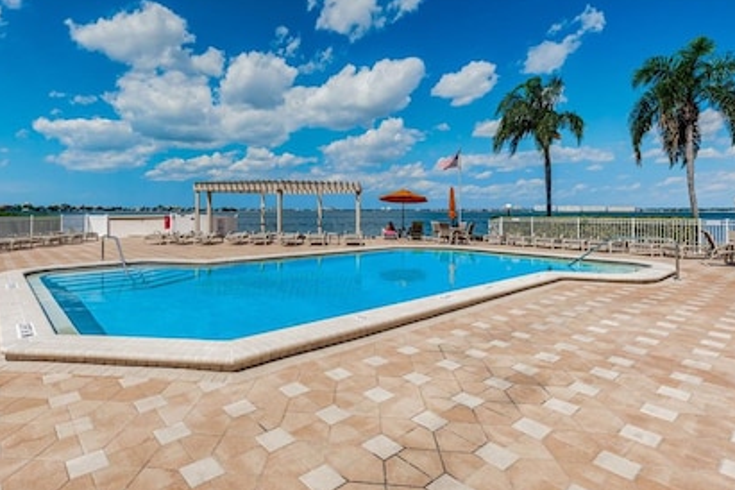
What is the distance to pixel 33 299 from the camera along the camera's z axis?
19.5ft

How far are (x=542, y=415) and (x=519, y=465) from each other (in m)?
0.77

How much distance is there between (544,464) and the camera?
9.04 feet

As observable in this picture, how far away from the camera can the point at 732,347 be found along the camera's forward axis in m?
5.19

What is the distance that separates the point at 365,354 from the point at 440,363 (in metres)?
0.80

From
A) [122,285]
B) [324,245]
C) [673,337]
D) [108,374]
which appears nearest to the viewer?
[108,374]

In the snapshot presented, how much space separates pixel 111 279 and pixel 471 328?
939 centimetres

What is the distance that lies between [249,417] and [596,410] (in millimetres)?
2750

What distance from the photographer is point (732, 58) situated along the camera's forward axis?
16.3m

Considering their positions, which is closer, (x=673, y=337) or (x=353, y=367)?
(x=353, y=367)

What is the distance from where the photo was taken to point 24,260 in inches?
460

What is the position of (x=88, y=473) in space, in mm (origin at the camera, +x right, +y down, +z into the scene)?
(-1704, 1364, 2319)

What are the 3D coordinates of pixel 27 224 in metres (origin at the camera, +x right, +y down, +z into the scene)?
(-16.21, -1.00, 16.86)

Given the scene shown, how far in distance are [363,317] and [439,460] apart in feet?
8.94

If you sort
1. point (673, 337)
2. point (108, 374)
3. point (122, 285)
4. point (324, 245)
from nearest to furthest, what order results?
point (108, 374) → point (673, 337) → point (122, 285) → point (324, 245)

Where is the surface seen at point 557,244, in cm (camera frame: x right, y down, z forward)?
(778, -18, 1773)

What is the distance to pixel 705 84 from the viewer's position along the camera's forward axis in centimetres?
1694

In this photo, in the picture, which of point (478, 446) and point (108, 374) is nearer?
point (478, 446)

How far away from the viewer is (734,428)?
3.36 metres

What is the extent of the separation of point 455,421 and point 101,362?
3.46 metres

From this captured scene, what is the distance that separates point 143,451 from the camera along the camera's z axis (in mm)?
2548

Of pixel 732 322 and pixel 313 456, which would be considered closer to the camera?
pixel 313 456

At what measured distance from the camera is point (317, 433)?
9.56ft
